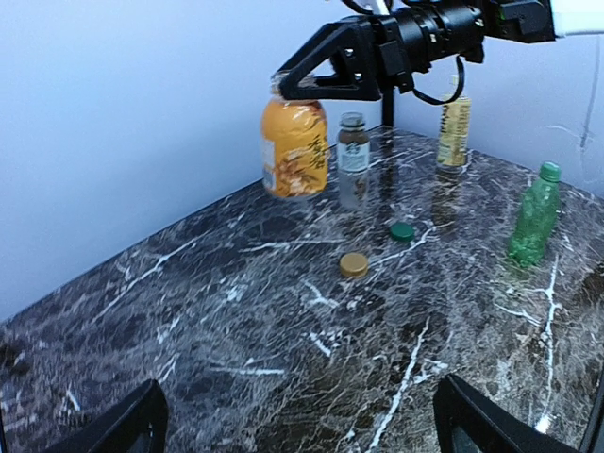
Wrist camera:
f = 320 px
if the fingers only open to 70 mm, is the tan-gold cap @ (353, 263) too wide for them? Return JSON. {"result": false}
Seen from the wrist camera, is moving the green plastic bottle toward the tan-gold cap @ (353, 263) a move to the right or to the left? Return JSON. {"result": "left"}
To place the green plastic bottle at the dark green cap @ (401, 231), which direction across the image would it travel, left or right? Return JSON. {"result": "left"}
